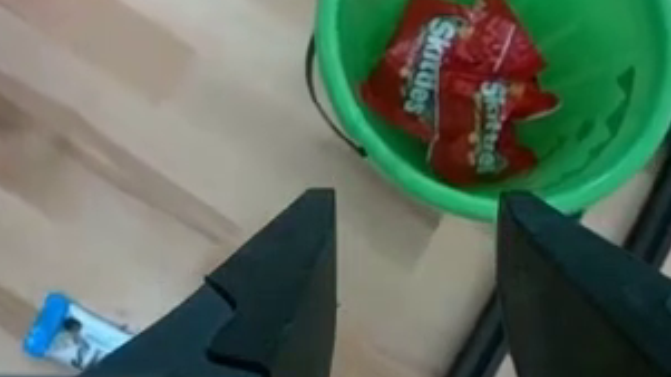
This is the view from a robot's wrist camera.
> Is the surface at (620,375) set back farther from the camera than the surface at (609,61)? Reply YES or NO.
NO
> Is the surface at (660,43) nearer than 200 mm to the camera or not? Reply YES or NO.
NO
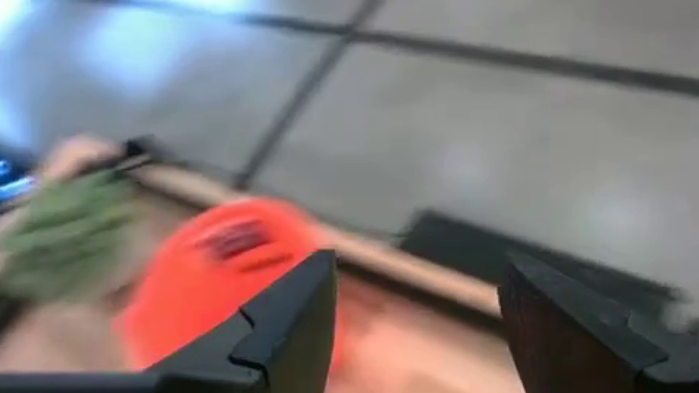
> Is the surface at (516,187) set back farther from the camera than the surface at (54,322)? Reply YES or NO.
YES
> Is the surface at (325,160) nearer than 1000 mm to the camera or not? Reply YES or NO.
NO
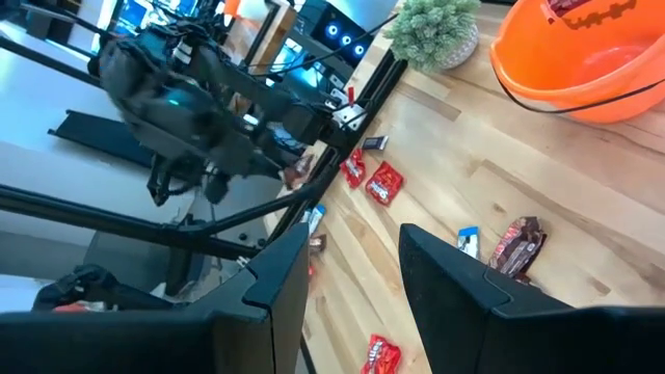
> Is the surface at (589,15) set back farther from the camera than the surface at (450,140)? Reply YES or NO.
NO
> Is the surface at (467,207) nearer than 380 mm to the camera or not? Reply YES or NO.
NO
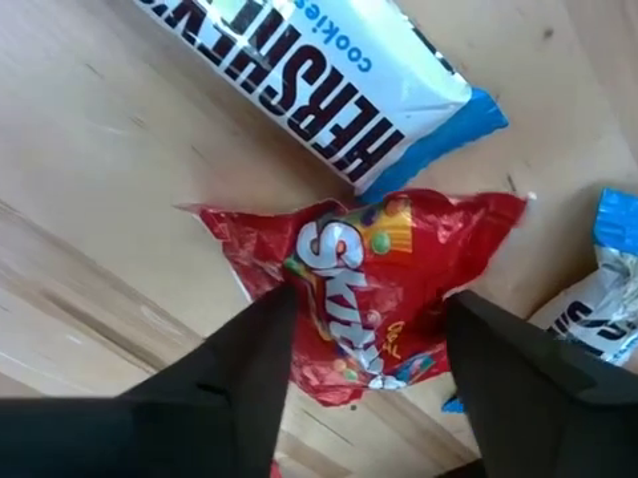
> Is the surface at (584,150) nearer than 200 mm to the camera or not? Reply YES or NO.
YES
